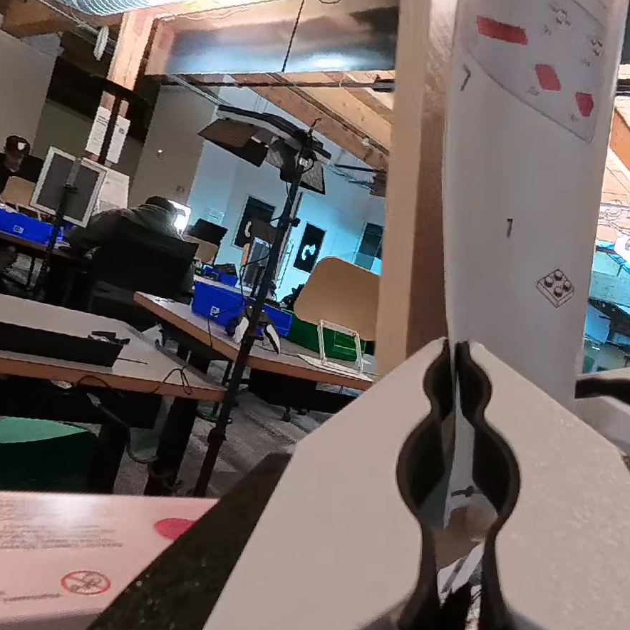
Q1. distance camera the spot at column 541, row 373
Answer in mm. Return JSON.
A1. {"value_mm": 166}

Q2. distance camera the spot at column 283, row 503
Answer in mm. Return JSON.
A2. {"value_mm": 86}

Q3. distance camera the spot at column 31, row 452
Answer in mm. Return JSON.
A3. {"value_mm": 1930}

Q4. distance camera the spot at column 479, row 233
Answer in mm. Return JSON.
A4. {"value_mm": 145}

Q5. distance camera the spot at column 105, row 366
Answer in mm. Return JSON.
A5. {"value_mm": 1466}

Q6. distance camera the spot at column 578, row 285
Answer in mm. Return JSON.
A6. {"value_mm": 174}

